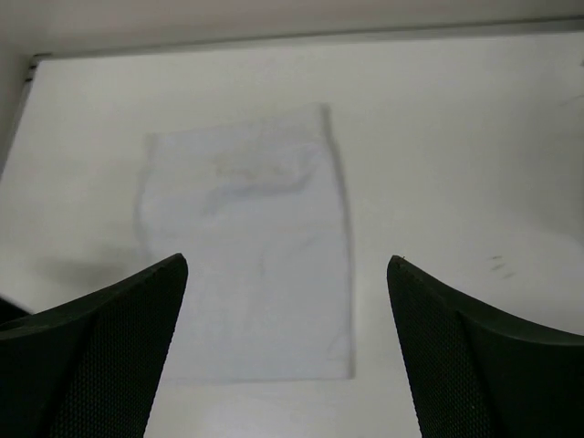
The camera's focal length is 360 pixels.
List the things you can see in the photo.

A pale piece of cloth on a white surface, with two dark gripper fingers in front.

Pick the farther one: point (35,312) or point (284,425).

point (35,312)

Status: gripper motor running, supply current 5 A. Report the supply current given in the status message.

The supply current is 5 A.

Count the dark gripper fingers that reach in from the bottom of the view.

Two fingers.

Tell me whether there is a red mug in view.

No, there is no red mug in view.

Give me the depth of the point seen at (255,265). Use mm. Digits only.

459

